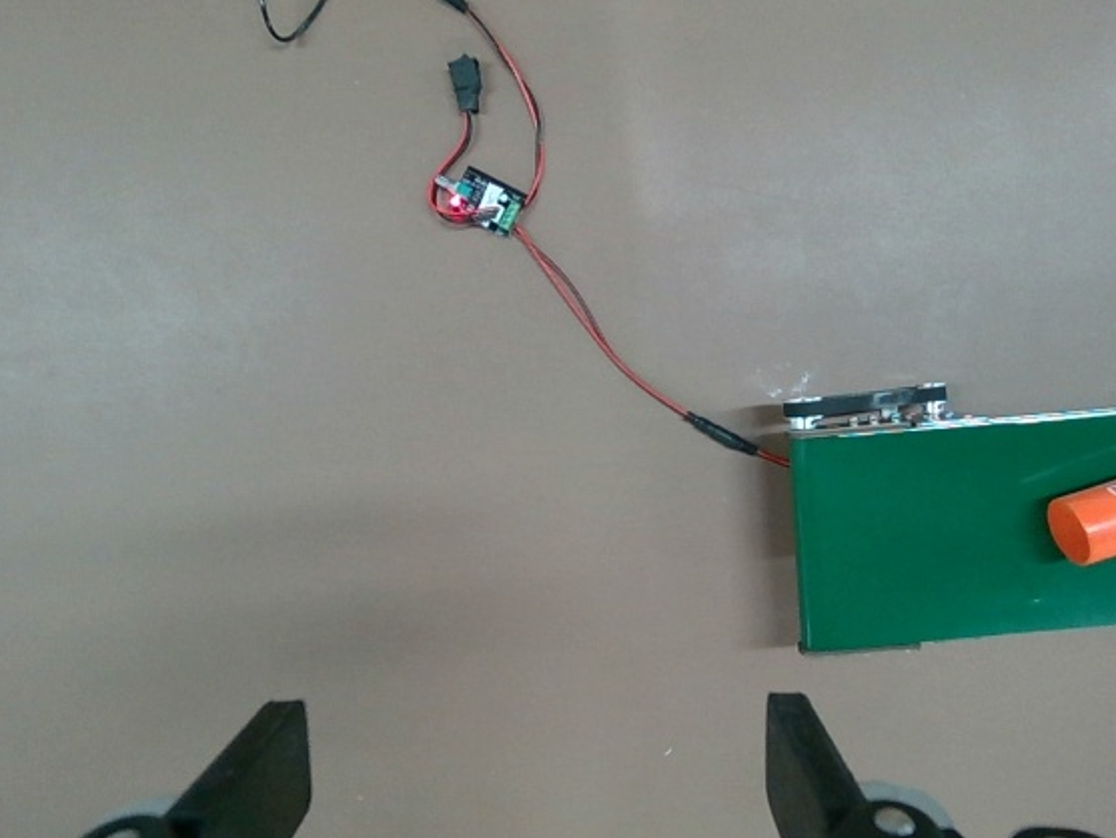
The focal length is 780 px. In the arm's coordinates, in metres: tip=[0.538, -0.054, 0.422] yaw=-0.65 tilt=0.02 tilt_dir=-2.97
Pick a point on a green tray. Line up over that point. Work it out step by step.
Green tray: pixel (926, 544)
Going straight down, the gripper lands at: (587, 444)
Gap right in the image ≈ 0.231 m
Gap up in the image ≈ -0.063 m
Image right, in the arm's axes = (cos(yaw), sin(yaw)) = (cos(-0.65), sin(-0.65)) = (0.796, -0.605)
Image up, in the arm's axes = (-sin(yaw), cos(yaw)) = (0.605, 0.796)
Move = gap right * image right + gap up * image up = 0.231 * (0.796, -0.605) + (-0.063) * (0.605, 0.796) = (0.146, -0.190) m
Goal = tip + move = (0.538, -0.054) + (0.146, -0.190) = (0.684, -0.244) m
Length of the move = sqrt(0.146^2 + (-0.190)^2) = 0.240 m
Lined up to begin with (within 0.02 m)? 0.240 >= 0.02, so no
